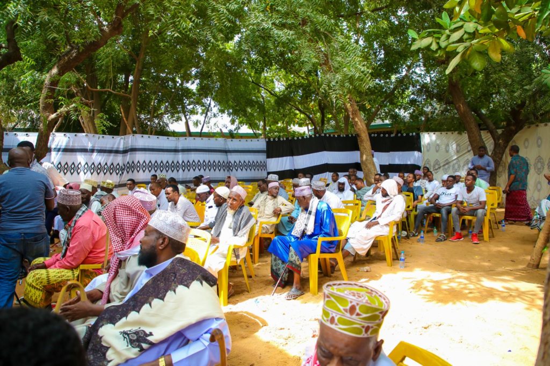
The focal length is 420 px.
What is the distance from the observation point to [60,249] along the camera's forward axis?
25.4ft

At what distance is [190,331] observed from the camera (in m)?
2.38

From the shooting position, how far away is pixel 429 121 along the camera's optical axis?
49.3 feet

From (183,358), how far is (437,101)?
13.7 meters

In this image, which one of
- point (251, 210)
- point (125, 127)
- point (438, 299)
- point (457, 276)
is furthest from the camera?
point (125, 127)

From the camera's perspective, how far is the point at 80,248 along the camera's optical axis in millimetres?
3965

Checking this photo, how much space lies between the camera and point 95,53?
1329 cm

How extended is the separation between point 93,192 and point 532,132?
12001 millimetres

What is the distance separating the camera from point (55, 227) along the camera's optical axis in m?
8.09

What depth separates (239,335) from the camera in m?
4.27

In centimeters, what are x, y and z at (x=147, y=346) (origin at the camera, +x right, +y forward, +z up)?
(-72, 234, -92)

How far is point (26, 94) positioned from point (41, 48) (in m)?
1.58

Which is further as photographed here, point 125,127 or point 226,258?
point 125,127

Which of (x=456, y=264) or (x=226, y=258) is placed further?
(x=456, y=264)

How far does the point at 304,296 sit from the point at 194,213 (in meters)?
3.02

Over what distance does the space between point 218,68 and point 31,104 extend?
16.6 ft

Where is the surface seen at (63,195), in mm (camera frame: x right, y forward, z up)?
(-2143, 4230, -128)

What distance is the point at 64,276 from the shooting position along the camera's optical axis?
3873mm

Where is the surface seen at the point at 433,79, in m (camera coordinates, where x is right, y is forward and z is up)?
(5.11, 13.42, 3.34)

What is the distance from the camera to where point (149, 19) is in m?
9.79

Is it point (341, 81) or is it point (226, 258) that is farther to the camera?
point (341, 81)

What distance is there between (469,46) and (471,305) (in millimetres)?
2997

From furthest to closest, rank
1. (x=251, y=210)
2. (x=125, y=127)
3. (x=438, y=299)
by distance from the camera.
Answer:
(x=125, y=127) > (x=251, y=210) > (x=438, y=299)
